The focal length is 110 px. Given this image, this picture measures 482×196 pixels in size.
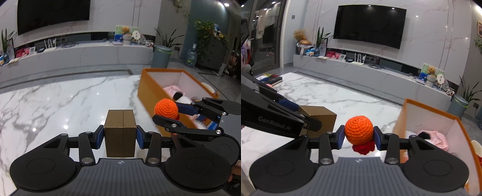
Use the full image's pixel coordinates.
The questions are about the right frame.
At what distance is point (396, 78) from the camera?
60.62 inches

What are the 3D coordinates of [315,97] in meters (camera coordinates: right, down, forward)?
(-0.202, -0.016, 0.488)

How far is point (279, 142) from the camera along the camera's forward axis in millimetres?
240

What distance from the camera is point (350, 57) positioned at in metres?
1.928

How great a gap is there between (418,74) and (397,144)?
1894mm

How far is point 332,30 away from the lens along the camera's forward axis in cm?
183.2

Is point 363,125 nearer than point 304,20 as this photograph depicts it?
Yes

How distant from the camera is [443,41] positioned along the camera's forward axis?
1.186 m

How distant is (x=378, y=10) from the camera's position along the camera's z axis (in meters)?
1.318

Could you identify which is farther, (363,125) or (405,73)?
(405,73)

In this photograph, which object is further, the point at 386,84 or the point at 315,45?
the point at 315,45

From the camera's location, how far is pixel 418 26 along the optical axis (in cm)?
127.8

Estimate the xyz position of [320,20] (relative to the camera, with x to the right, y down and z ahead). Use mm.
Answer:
(-839, -1708, 1837)

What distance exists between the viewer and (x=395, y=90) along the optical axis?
5.278 ft

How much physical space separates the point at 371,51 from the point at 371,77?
485mm

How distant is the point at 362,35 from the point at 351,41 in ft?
0.910

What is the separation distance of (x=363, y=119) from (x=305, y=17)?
300.6cm
